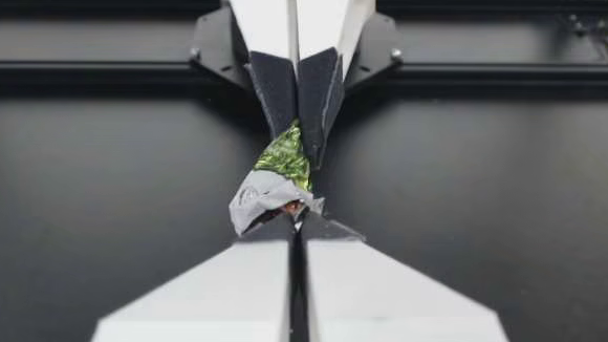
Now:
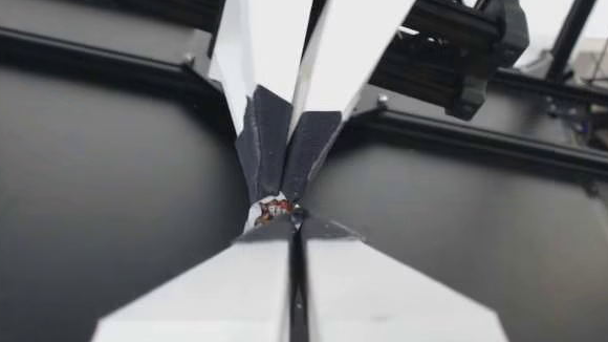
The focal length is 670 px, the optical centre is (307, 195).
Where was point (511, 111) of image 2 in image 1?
[534, 39]
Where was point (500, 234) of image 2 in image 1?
[542, 169]
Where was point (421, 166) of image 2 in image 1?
[449, 114]
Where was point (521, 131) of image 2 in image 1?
[548, 57]
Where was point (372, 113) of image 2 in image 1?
[389, 71]
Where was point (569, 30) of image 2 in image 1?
out of view
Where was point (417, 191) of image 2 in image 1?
[448, 141]
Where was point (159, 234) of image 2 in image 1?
[194, 236]
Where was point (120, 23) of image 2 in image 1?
[123, 32]
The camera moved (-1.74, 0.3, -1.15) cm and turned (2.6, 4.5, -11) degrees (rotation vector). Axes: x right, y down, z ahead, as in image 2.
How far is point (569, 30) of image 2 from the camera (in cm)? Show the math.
Same point in image 1: out of view, so can't triangulate
Depth ≈ 75.3 cm
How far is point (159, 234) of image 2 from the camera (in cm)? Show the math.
Same point in image 1: (194, 236)
Lens distortion: small
With the camera's turn undone = (194, 236) rotated by (-2.6, -4.5, 11) degrees = (130, 239)
Parallax in x = 130 - 159 = -29 px
Pixels from centre = 130 - 307 = -177 px
Depth = (focal length × move right - pixels from centre × move ahead) / parallax = (670 × (-1.74) - (-177) × (-1.15)) / (-29) = (-1165.8 - 203.55) / (-29) = -1369.35 / (-29) = 47.2 cm
